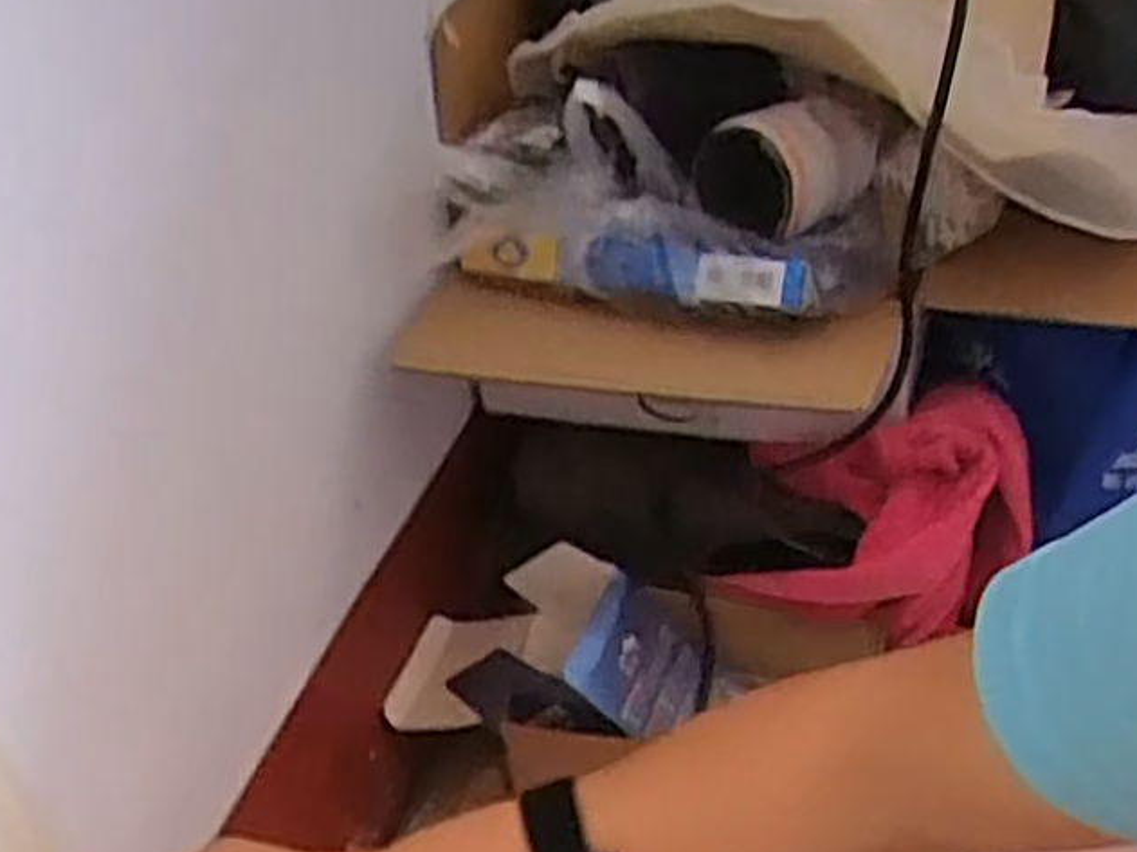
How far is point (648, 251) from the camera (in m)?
0.652
